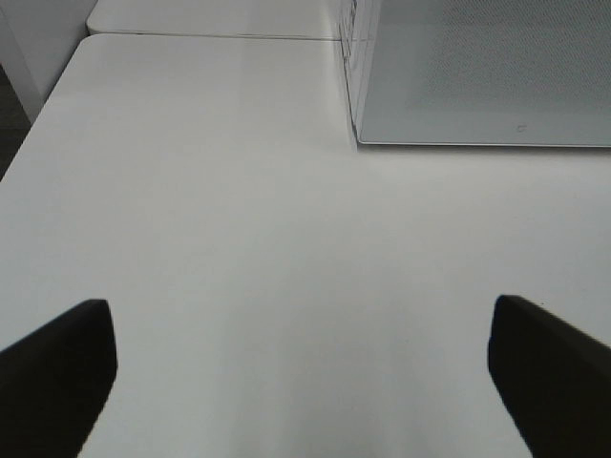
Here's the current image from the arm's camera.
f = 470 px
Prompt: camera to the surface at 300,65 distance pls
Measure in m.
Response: 0.641 m

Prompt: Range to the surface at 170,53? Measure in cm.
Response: 64.7 cm

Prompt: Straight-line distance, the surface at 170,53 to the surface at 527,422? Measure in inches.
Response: 25.3 in

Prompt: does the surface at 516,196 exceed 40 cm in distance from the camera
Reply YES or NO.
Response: YES

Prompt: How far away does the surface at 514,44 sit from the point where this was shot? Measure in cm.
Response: 43.6 cm

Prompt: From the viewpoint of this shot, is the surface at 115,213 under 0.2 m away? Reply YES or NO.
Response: NO

